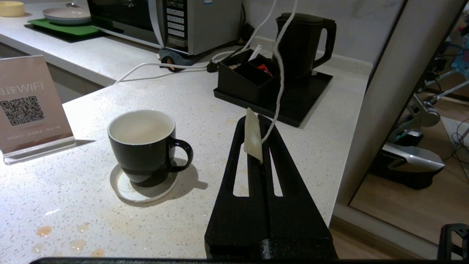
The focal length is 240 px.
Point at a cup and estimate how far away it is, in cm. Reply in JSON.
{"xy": [142, 146], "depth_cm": 31.4}
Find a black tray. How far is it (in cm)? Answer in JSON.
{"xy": [311, 87], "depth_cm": 70.8}
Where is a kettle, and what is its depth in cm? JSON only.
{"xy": [302, 47], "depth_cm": 66.6}
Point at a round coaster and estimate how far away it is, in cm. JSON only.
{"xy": [126, 187], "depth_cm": 37.4}
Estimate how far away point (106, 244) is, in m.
0.301
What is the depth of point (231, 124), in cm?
53.8
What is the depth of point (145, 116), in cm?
37.6
